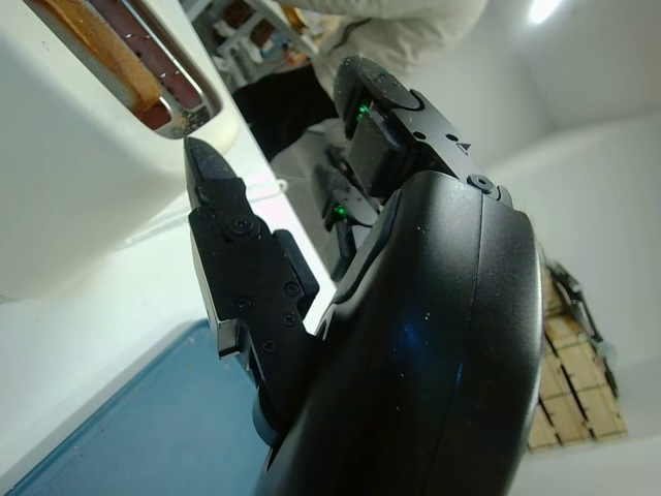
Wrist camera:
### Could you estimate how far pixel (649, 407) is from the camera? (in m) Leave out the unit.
2.066

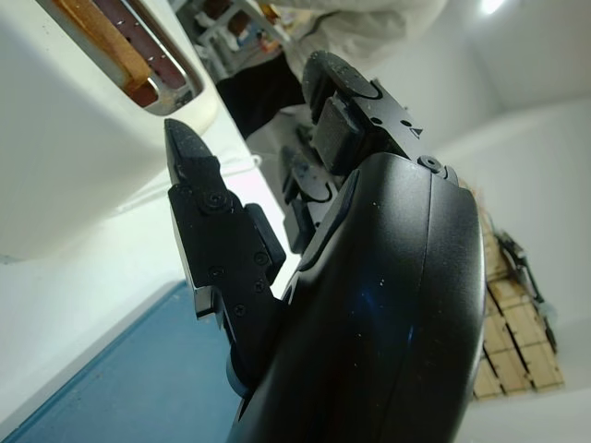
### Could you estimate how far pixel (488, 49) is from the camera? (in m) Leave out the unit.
2.527

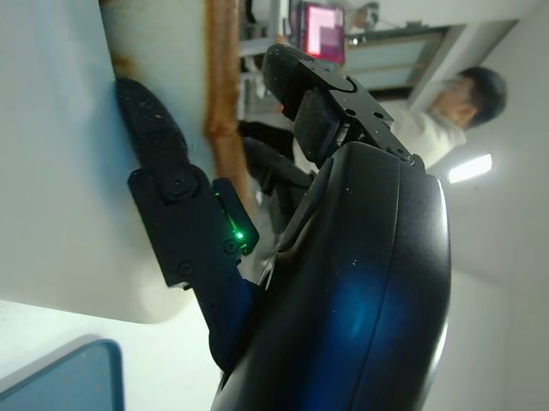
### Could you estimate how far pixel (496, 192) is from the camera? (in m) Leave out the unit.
2.430

